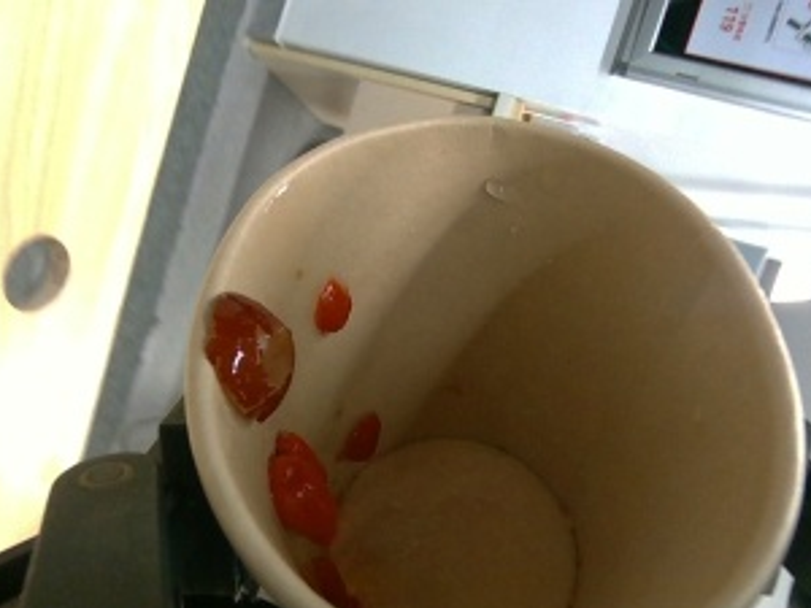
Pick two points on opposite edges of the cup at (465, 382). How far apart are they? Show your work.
True size ≈ 7.6 cm
Edges: (187, 382), (793, 382)
Size in the image = 793 - 187 = 606 px
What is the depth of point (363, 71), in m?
1.473
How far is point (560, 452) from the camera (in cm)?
15.2
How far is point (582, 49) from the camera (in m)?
1.354
